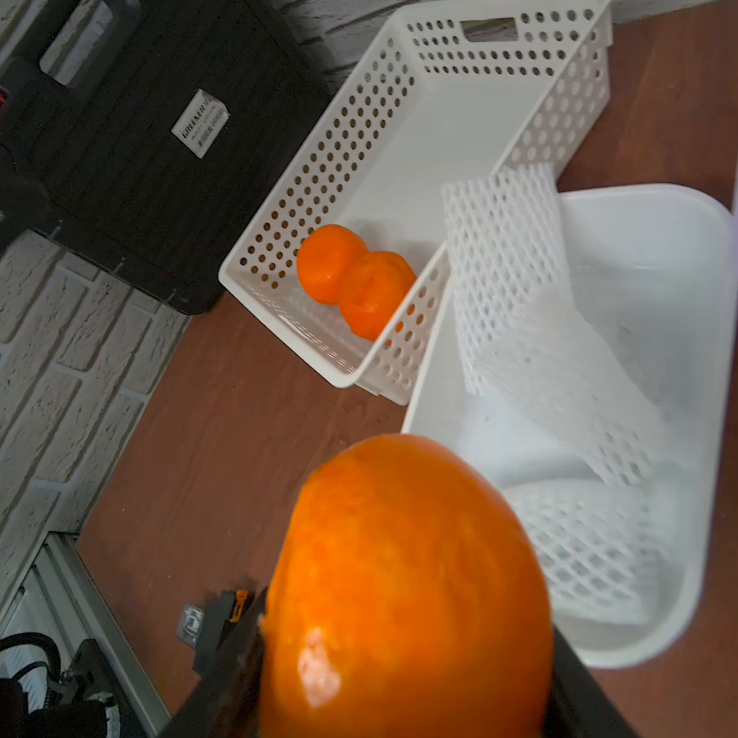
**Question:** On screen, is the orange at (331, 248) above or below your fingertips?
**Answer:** Above

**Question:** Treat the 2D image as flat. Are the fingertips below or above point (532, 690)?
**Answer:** Above

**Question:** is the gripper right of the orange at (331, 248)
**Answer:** Yes

